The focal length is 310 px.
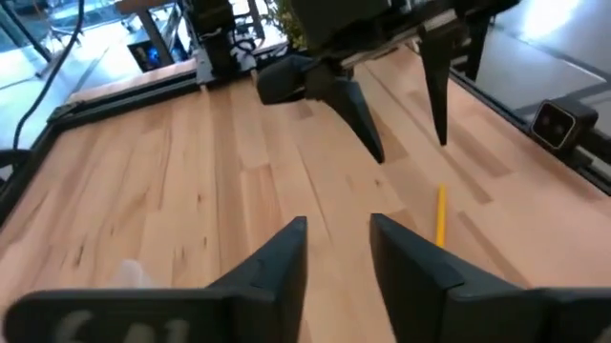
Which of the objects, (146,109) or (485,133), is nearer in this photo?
(485,133)

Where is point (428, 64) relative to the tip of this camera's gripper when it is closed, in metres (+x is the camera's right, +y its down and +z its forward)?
(0.068, -0.092, 0.092)

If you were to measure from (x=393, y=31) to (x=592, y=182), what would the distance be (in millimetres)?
286

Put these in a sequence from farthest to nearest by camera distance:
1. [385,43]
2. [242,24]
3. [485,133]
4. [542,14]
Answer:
[542,14], [242,24], [485,133], [385,43]

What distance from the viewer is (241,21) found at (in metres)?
0.598

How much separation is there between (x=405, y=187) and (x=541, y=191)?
0.139 meters

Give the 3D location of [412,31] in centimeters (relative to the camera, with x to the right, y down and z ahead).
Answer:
(7.0, -9.6, 20.6)

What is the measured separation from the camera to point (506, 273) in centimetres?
27.1

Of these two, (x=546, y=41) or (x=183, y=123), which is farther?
(x=546, y=41)

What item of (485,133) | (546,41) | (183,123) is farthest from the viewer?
(546,41)

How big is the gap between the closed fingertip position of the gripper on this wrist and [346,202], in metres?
0.257

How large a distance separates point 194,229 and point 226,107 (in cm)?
28.3

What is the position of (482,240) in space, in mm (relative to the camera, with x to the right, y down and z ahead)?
(169, 64, 298)

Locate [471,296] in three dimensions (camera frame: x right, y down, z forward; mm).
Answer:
(27, 20, 51)

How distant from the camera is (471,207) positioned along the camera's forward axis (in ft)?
1.071

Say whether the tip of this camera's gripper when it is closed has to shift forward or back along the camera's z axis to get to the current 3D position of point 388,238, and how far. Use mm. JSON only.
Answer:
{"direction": "back", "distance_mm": 24}

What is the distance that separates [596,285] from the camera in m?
0.251

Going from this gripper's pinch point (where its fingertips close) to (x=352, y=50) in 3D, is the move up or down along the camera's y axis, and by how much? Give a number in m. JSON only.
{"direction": "up", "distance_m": 0.105}

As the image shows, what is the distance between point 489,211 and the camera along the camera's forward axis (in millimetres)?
319

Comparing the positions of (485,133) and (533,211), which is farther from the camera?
(485,133)

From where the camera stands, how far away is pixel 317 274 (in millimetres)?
304

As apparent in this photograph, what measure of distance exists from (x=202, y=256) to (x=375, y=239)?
29.3 cm

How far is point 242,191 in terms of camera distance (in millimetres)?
408

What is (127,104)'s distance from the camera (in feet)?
2.106

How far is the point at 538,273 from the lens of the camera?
26.6 centimetres

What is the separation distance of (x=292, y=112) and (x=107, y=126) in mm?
389

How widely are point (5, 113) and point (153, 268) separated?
12.678 ft
